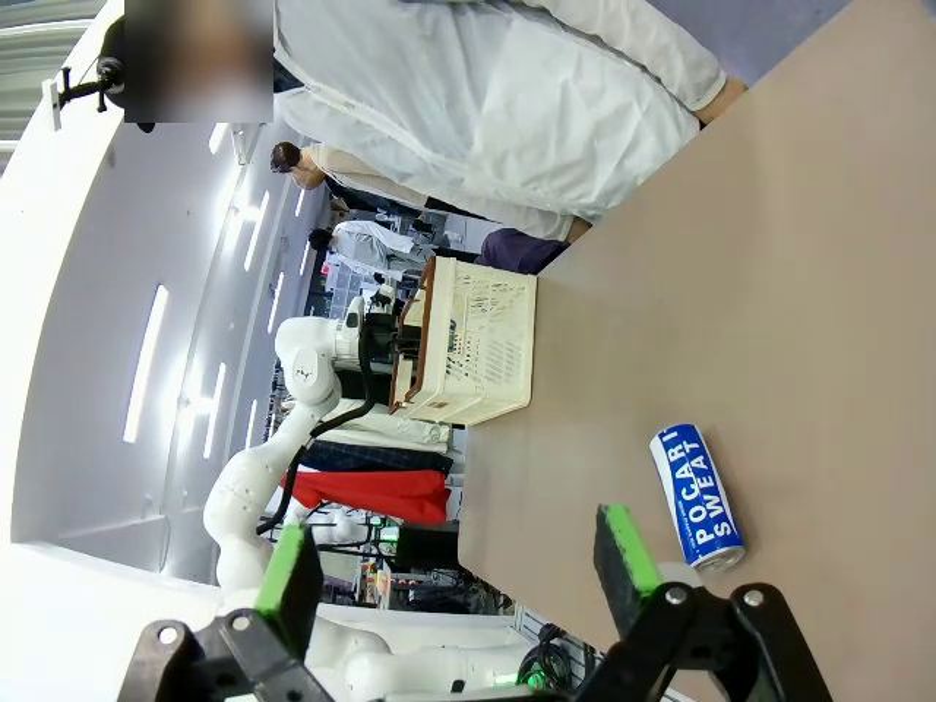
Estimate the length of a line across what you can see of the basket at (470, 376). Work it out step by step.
True size: about 20.1 cm
Edge pixels: (421, 337), (531, 349)
Size in the image = sqrt((531 - 421)^2 + (349 - 337)^2) = 111 px
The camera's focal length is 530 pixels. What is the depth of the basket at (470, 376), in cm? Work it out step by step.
Distance from the camera = focal length * true size / size in the image = 530 * 20.1 / 111 = 96.0 cm
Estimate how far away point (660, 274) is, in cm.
58.5
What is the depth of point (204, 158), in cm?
387.2
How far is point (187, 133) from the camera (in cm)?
338.7
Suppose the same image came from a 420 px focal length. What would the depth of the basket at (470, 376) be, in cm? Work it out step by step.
Distance from the camera = focal length * true size / size in the image = 420 * 20.1 / 111 = 76.1 cm
